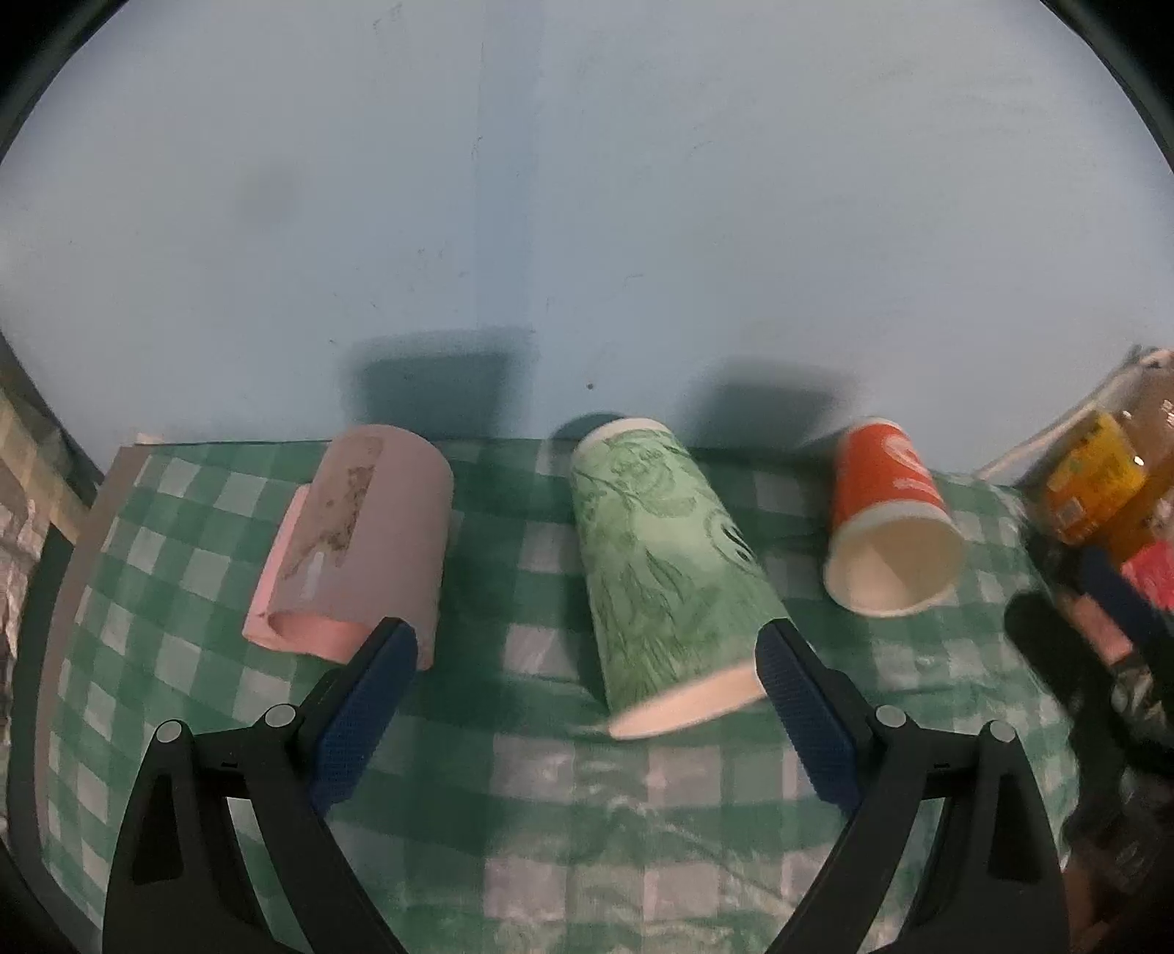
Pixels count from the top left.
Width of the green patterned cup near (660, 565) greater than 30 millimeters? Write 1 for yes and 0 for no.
1
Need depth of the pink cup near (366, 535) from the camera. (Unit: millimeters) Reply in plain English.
In camera coordinates, the pink cup near (366, 535) has a depth of 149 millimeters.
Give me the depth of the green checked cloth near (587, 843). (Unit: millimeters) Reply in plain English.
The green checked cloth near (587, 843) is at a depth of 149 millimeters.
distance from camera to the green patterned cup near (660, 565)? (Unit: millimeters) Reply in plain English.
From the lens, the green patterned cup near (660, 565) is about 153 millimeters away.
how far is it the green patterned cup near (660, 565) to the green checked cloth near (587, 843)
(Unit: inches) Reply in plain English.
distance from the green patterned cup near (660, 565) to the green checked cloth near (587, 843) is roughly 4.9 inches
